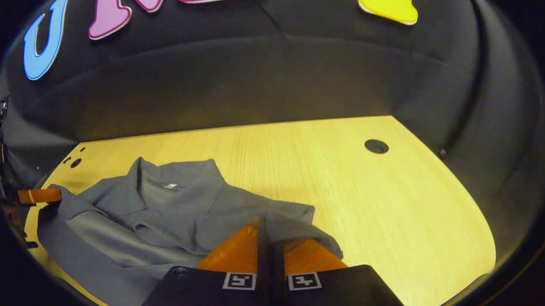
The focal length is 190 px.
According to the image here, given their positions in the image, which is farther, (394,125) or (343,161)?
(394,125)

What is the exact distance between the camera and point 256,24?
0.797 feet

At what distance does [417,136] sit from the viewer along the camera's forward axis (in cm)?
47.4

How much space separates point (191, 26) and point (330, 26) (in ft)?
0.795

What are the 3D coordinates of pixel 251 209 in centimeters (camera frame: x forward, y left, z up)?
(22.4, 2.5, -7.9)

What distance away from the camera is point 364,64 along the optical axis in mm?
324

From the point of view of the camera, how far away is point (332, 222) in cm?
22.9

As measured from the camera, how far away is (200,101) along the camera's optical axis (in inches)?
14.12

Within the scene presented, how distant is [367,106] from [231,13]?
15.28 inches

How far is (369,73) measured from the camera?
13.51 inches

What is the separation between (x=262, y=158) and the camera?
346 mm

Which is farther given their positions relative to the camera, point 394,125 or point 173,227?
point 394,125

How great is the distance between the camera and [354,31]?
26.1 centimetres

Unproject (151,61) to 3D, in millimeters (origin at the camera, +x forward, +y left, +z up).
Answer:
(260, 226, 189)

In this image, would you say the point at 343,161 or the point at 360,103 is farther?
the point at 360,103

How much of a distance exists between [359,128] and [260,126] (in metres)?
0.233

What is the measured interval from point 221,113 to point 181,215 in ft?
0.843

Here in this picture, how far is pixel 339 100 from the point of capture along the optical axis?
40.0 centimetres

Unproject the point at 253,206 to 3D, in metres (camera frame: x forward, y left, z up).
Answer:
(0.231, 0.024, -0.077)

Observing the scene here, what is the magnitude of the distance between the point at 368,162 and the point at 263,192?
201 millimetres

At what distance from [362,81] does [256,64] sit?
23.7cm

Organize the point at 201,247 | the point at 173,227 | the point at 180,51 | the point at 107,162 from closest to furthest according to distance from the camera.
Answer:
1. the point at 201,247
2. the point at 173,227
3. the point at 180,51
4. the point at 107,162

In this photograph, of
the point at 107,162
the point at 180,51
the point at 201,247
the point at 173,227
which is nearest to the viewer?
the point at 201,247
